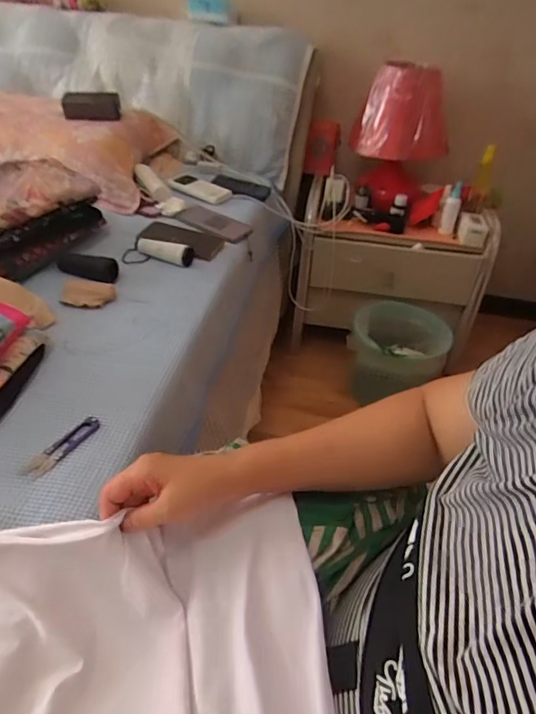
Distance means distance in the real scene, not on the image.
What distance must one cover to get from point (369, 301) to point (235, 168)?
0.514 meters

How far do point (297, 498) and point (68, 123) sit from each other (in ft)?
3.331

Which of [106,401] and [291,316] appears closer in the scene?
[106,401]

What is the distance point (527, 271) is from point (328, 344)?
0.679 m

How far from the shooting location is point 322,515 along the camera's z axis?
0.460 metres

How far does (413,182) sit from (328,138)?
296 millimetres

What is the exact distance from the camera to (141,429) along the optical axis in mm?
614

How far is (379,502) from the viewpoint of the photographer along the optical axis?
0.487m

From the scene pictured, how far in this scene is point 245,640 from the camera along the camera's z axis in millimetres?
422

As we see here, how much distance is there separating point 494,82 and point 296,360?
906 millimetres

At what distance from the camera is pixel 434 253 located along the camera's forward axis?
1.234 m

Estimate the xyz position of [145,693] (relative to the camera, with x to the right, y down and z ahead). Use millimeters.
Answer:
(-98, 271, 383)

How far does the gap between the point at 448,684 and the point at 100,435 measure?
45.0 cm

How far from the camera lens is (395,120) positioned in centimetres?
115.7

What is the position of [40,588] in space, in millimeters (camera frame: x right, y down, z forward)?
(-202, 206, 422)

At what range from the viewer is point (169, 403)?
26.95 inches

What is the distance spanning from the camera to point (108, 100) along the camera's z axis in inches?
43.14

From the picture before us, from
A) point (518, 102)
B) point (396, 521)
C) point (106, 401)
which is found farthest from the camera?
point (518, 102)

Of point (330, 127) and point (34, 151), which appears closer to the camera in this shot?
point (34, 151)

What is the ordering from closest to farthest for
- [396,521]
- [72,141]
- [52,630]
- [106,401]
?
[52,630]
[396,521]
[106,401]
[72,141]

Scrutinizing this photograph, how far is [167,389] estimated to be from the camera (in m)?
0.680

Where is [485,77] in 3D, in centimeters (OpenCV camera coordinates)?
(55.8, -72.0, 122.0)

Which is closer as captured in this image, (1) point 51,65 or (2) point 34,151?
(2) point 34,151
